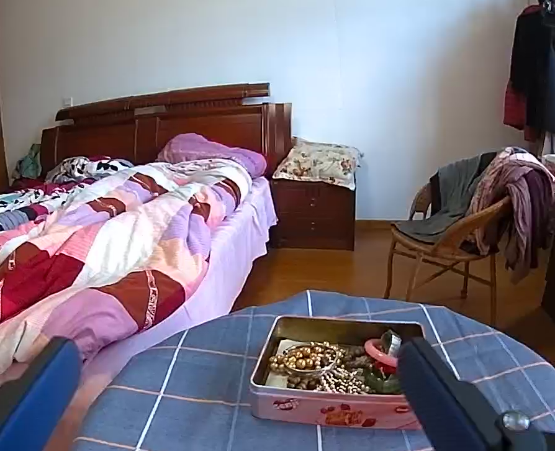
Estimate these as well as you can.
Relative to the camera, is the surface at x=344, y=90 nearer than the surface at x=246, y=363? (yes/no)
No.
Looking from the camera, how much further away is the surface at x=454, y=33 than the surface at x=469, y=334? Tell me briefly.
The gap is 5.7ft.
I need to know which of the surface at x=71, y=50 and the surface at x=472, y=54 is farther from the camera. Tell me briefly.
The surface at x=71, y=50 lies farther out.
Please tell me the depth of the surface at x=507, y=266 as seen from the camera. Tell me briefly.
Estimated at 3.9ft.
